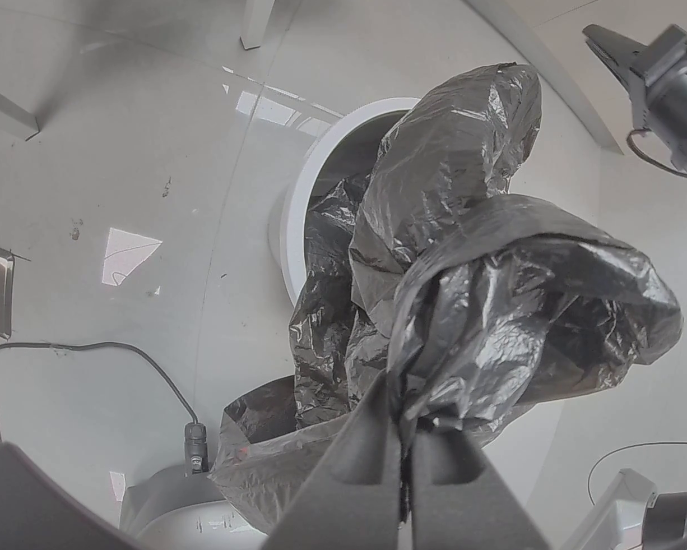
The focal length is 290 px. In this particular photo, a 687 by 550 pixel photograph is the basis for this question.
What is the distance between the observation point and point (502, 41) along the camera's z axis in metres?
0.536

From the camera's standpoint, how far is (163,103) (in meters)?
0.321

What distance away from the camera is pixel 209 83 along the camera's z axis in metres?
0.338

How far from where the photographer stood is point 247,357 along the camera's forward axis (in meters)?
0.427

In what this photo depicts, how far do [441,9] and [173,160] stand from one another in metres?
0.626

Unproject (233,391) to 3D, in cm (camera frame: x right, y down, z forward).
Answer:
(-16.5, 17.4, 42.4)

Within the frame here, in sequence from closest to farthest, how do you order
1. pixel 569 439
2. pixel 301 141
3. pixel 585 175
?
pixel 301 141 < pixel 585 175 < pixel 569 439

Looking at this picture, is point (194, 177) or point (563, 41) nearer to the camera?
point (194, 177)

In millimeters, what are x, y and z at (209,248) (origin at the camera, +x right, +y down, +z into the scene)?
(-182, -31, 383)

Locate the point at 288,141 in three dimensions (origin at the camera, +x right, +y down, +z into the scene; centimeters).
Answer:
(-8.6, -19.2, 39.8)

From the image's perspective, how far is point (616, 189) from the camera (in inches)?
31.27

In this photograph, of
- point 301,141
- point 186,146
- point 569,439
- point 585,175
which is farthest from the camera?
point 569,439

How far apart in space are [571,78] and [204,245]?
0.994 m

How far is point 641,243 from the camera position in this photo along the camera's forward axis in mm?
705

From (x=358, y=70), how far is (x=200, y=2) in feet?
0.916

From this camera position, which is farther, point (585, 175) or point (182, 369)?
point (585, 175)

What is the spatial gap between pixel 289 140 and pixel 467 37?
0.513 metres

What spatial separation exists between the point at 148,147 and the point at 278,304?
0.917 feet

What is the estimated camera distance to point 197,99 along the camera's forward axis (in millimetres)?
337

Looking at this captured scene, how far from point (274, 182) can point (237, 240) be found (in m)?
0.096

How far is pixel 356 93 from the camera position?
0.422 m

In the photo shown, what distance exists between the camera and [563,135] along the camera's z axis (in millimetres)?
701
